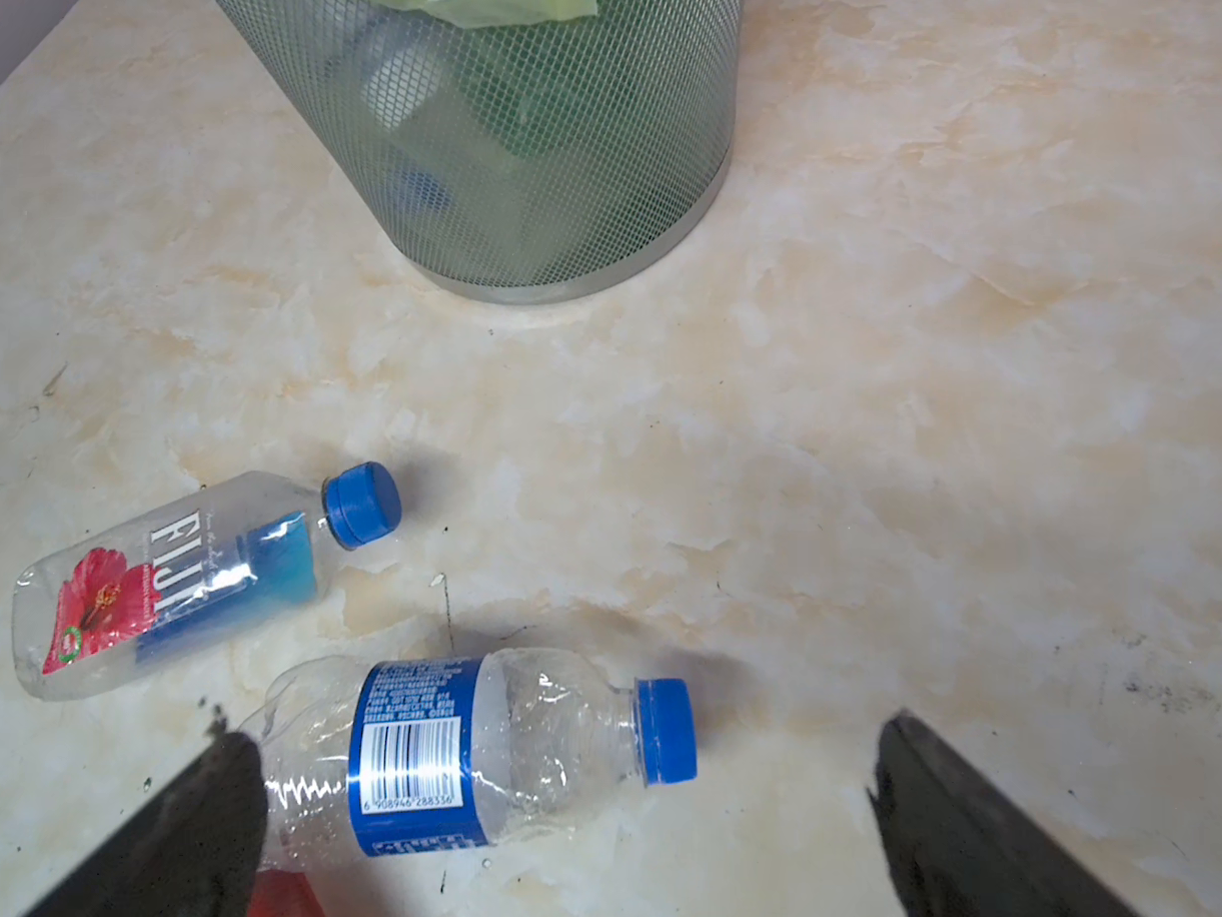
Of the bottle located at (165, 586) and the blue label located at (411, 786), the more compact one in real life is the blue label.
from the camera's view, the blue label is, relative to the bottle, on the right.
Along the image's vertical axis, the bottle is displaced from the blue label in this direction: up.
